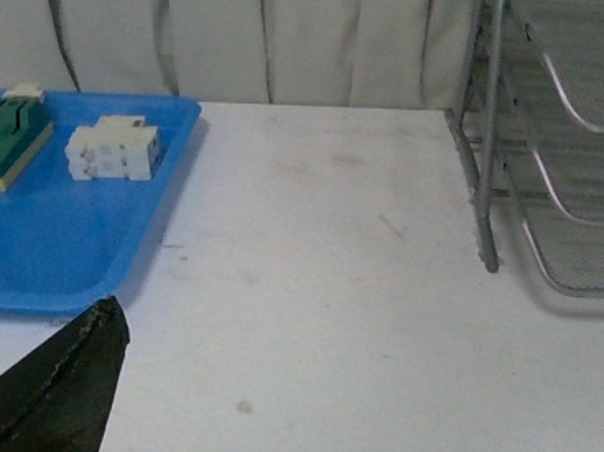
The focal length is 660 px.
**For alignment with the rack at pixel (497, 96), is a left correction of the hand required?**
No

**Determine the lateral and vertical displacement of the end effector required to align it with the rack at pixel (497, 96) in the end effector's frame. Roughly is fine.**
0.13 meters to the right; 0.14 meters down

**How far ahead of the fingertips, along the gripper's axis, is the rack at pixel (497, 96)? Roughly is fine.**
0.40 meters

